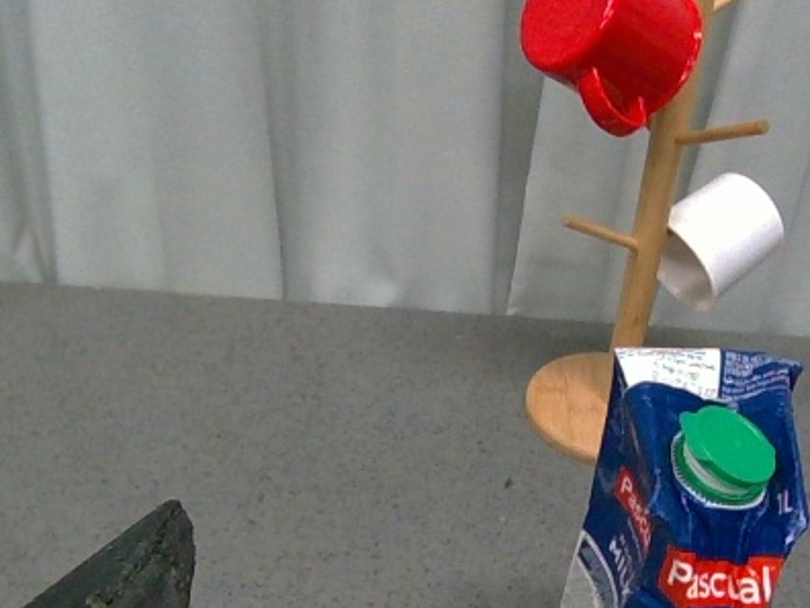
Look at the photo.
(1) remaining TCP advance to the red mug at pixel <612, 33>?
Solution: 13.6 in
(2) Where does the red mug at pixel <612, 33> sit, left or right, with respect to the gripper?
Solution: Right
